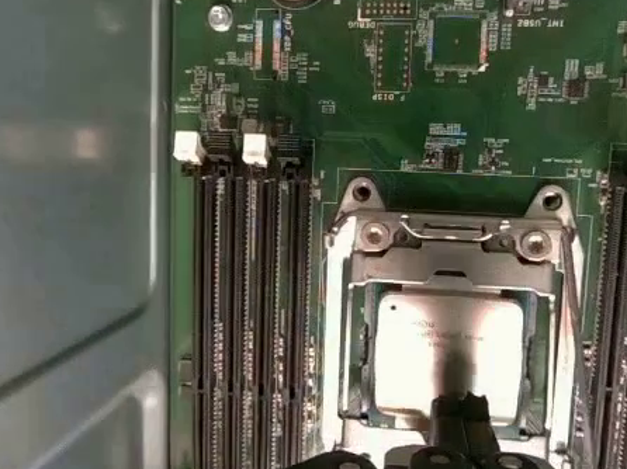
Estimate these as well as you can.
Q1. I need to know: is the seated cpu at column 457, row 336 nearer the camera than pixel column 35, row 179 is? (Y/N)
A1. N

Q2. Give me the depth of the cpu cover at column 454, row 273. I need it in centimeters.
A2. 16.0 cm

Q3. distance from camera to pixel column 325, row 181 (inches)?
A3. 6.7 in

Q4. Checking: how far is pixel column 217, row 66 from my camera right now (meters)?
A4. 0.171 m

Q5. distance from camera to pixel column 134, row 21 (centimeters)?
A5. 15.6 cm

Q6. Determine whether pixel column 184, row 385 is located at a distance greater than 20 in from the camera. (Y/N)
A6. N

